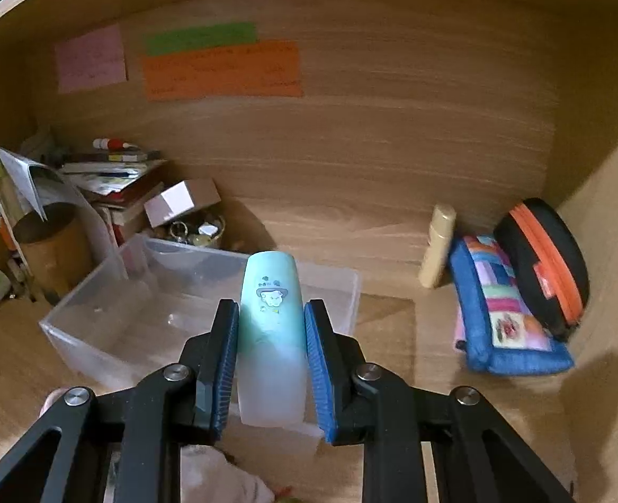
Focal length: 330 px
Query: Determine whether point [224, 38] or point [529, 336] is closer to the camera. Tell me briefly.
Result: Going with point [529, 336].
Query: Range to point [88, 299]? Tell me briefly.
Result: About 26.9 cm from the camera.
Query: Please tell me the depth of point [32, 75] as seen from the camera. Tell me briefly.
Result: Maybe 34.1 cm.
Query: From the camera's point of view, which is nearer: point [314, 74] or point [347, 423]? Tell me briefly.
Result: Point [347, 423] is the nearer one.
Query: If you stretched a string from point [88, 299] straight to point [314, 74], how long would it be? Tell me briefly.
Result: Straight line: 33.8 cm.
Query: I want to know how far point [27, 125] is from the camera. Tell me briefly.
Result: It's about 37.1 cm away.
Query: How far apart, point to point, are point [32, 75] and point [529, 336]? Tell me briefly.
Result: I get 77.3 cm.
